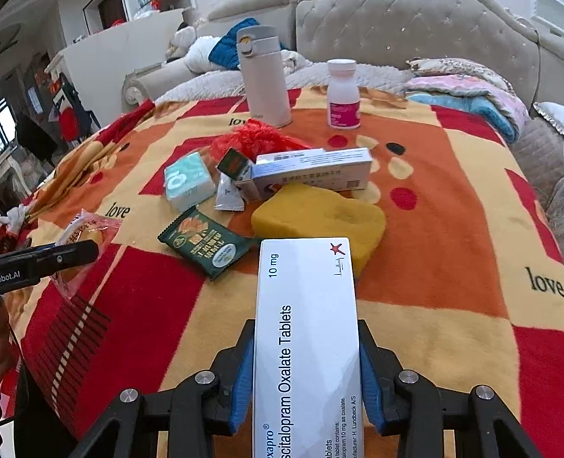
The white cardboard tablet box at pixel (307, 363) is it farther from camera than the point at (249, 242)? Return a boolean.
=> False
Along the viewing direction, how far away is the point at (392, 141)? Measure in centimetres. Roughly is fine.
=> It's roughly 33 centimetres from the lens.
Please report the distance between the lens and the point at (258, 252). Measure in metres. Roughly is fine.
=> Its depth is about 0.23 metres.
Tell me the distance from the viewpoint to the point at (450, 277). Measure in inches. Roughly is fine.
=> Looks like 7 inches.
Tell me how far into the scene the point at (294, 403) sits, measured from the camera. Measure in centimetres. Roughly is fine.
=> I'd estimate 8 centimetres.
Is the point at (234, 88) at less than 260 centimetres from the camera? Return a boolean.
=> True
